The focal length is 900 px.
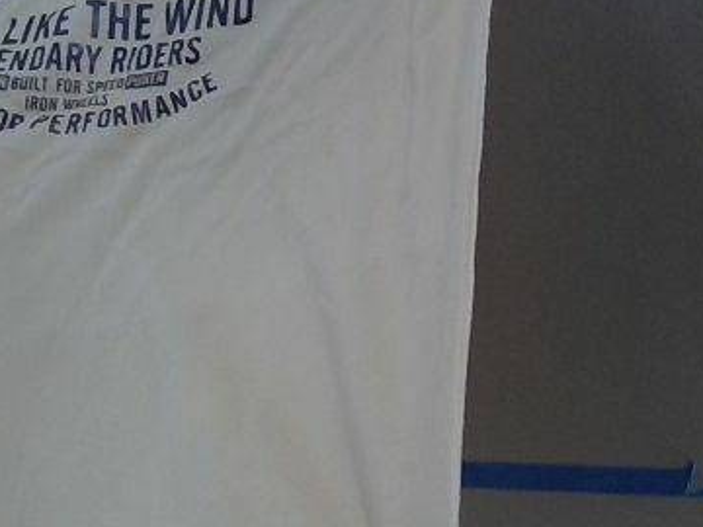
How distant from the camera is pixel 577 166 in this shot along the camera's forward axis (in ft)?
1.14

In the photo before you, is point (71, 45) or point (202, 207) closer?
point (202, 207)

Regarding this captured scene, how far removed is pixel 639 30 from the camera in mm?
347

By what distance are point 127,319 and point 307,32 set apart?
0.13 metres

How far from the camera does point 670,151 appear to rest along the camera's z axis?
341mm

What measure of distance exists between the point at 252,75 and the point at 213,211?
0.06 m

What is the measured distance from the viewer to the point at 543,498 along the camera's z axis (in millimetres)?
357

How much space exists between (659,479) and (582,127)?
139 mm

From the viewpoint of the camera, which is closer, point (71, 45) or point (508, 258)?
point (508, 258)

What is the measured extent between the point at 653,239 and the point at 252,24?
0.18 meters

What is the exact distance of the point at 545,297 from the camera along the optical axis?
1.146 ft

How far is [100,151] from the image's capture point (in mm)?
370

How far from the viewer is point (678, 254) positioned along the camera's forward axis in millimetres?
339

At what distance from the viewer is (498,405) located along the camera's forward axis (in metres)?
0.35

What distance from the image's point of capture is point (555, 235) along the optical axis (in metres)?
0.35

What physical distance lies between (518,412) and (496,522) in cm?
4.6

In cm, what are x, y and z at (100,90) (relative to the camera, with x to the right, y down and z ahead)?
(-10.5, -7.3, 37.9)

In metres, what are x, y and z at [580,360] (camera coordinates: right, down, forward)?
(0.088, 0.037, 0.348)

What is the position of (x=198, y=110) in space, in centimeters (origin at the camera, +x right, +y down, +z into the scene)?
(-6.2, -6.2, 36.5)

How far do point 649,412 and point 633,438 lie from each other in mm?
12
